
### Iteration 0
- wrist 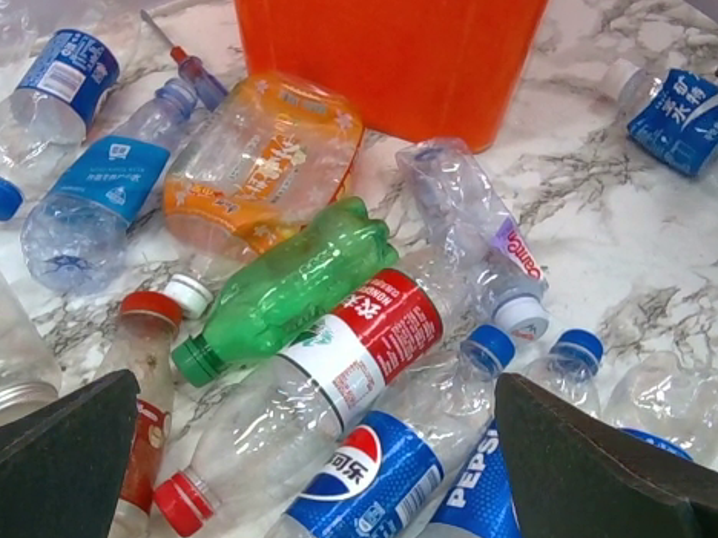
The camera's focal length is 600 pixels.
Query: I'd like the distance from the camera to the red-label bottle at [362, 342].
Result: 34.4 cm.

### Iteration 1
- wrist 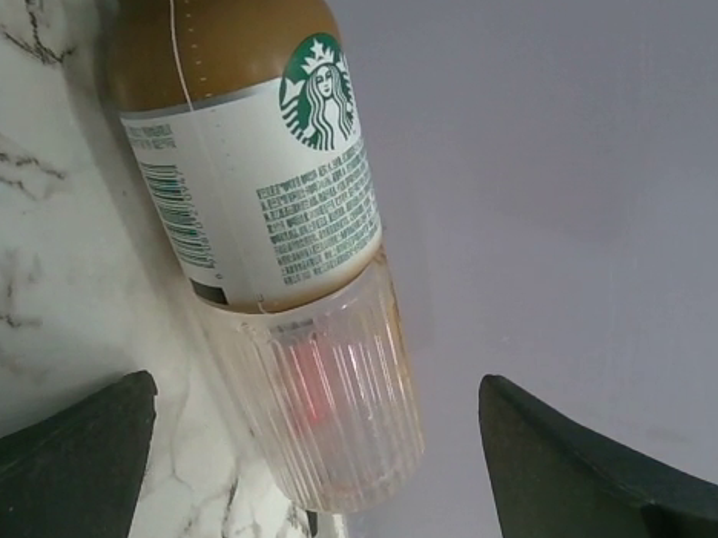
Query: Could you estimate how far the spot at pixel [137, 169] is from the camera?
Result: 14.7 cm.
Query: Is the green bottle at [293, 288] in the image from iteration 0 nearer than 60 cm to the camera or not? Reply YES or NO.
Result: YES.
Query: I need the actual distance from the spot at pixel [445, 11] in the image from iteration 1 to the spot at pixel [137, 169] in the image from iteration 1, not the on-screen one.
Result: 9.8 cm.
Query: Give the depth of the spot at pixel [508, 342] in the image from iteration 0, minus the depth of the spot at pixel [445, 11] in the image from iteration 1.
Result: 19.5 cm.
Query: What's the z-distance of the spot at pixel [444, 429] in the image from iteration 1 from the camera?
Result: 23.0 cm.
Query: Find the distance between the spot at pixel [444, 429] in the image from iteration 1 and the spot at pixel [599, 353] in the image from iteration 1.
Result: 6.7 cm.
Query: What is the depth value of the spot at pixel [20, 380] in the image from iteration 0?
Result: 32.6 cm.
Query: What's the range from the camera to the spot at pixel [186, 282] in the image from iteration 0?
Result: 39.8 cm.
